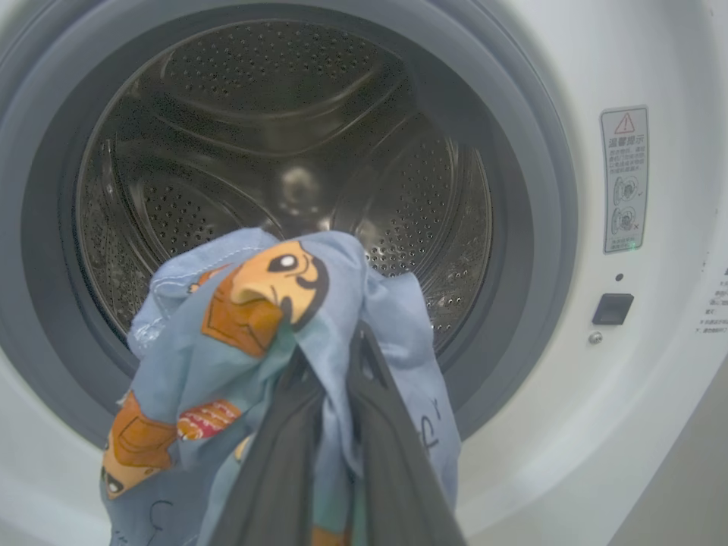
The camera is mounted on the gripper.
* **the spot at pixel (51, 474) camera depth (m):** 0.223
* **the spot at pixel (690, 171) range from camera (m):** 0.197
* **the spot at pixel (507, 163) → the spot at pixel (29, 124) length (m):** 0.228
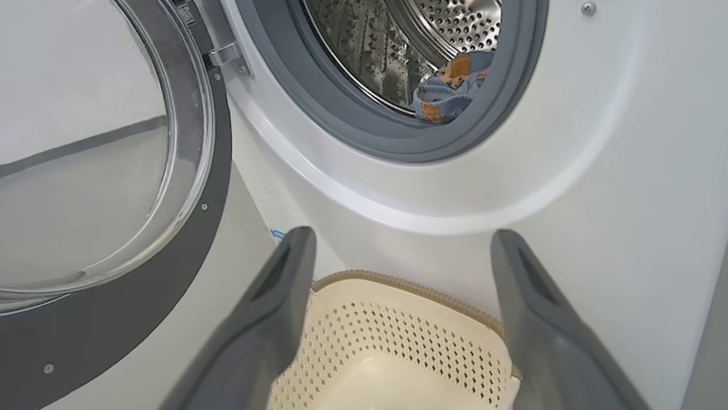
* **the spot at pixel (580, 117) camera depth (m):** 0.305
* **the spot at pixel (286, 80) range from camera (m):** 0.494
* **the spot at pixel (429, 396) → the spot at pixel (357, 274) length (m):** 0.178
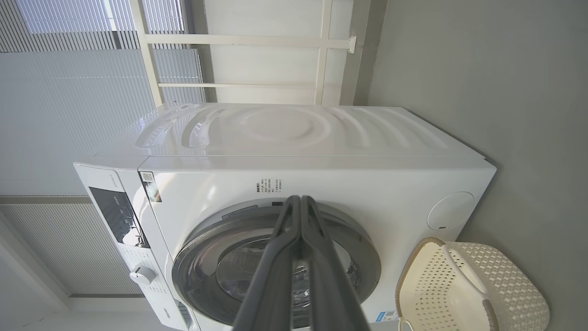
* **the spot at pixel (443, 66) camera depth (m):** 0.610
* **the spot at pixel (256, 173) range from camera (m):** 0.388
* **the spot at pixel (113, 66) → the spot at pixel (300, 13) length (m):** 0.938
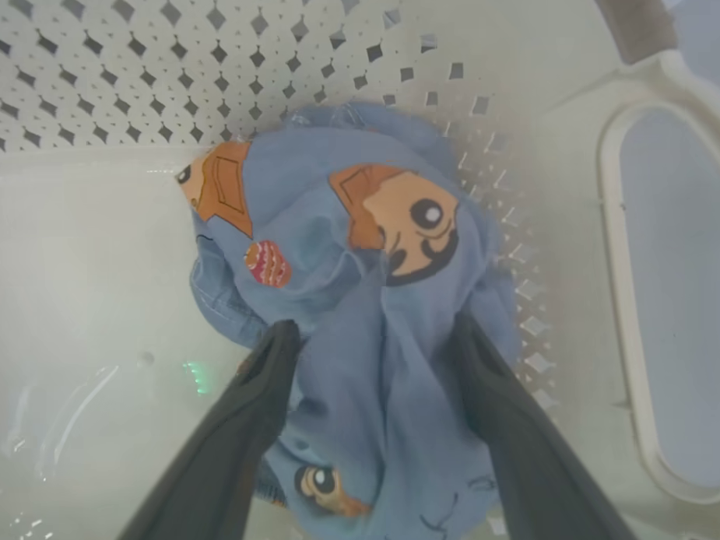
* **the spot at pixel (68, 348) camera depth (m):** 0.230
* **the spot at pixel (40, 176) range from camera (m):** 0.232
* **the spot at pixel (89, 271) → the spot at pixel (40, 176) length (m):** 0.064
